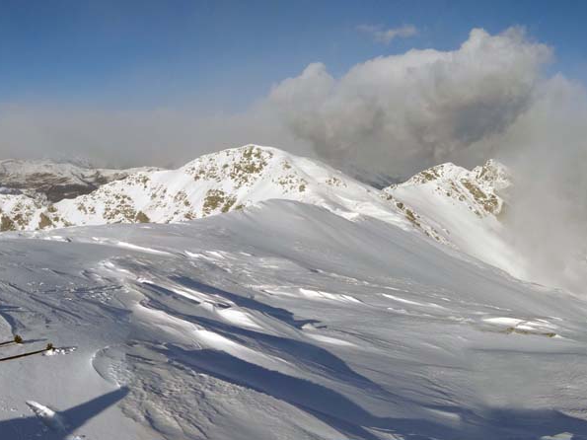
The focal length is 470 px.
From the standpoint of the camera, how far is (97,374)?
5240 mm

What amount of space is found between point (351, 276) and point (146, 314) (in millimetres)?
12056

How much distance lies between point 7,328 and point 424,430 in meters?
5.85

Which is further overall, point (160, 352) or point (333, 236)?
point (333, 236)

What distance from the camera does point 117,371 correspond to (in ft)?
17.6

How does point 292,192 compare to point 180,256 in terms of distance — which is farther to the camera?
point 292,192

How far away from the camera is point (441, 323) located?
12.8 meters

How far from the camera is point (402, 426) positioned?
19.1 ft

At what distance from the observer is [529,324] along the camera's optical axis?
519 inches

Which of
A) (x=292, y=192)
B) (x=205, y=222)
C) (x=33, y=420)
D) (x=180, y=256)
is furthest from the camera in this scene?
(x=292, y=192)

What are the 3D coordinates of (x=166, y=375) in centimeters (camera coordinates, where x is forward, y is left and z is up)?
(548, 153, -187)

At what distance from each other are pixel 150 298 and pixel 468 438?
659 cm

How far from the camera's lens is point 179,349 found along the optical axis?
22.3 feet

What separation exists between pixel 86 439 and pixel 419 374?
19.3 ft

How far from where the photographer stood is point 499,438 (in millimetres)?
5924

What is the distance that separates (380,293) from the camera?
54.2ft

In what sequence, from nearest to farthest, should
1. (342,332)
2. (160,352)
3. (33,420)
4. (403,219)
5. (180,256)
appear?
(33,420), (160,352), (342,332), (180,256), (403,219)

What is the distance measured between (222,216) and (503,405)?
22484mm

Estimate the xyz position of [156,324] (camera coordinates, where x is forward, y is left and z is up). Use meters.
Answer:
(8.25, 2.49, -1.89)

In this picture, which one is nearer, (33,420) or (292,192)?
(33,420)

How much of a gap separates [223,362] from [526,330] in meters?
8.83

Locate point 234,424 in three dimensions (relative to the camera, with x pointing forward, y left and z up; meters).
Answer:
(4.64, 0.60, -2.05)

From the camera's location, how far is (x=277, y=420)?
15.9ft
